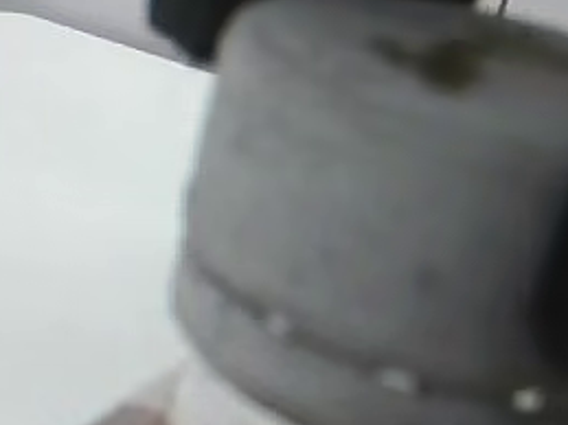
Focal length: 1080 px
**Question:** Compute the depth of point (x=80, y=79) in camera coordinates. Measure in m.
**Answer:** Looks like 0.676 metres.

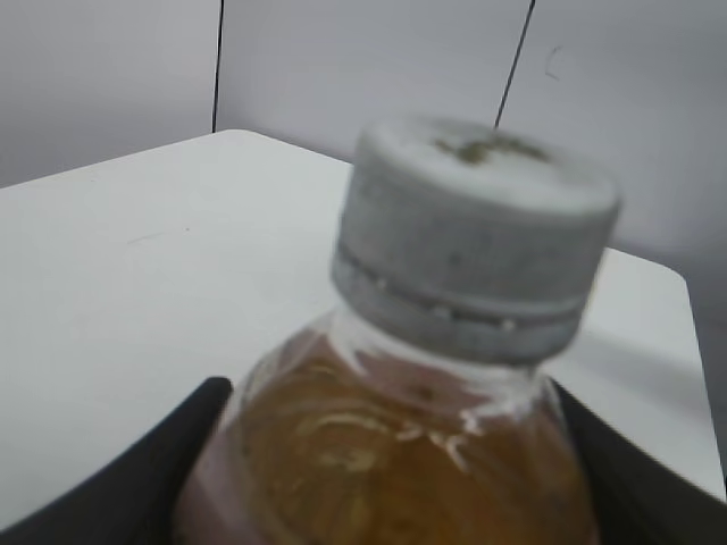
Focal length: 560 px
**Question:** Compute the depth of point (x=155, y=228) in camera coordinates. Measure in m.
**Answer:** Looks like 0.481 metres.

